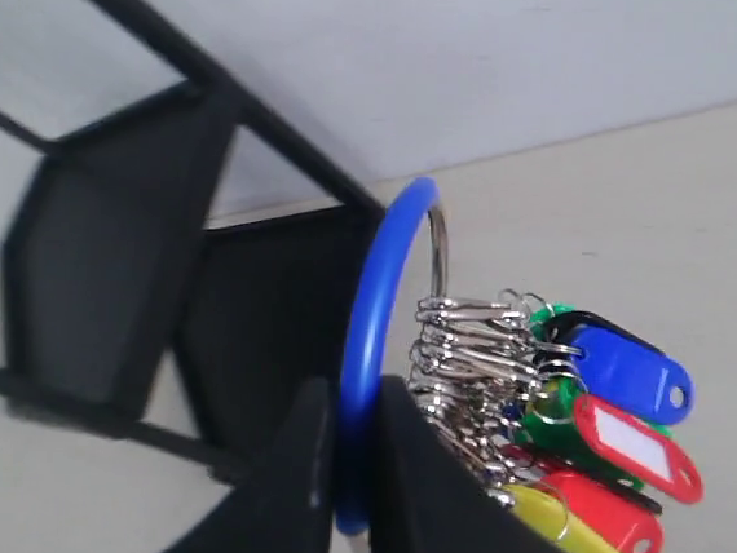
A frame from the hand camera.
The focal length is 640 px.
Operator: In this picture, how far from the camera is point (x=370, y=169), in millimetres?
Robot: Approx. 525mm.
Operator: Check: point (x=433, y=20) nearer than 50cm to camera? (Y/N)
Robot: Y.
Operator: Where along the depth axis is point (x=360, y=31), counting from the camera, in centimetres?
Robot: Approx. 38.6cm.
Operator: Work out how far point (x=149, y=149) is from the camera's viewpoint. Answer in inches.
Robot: Approx. 15.9in.
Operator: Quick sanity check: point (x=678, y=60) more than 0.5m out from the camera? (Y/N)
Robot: N.
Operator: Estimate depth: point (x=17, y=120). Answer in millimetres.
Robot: Approx. 590mm.
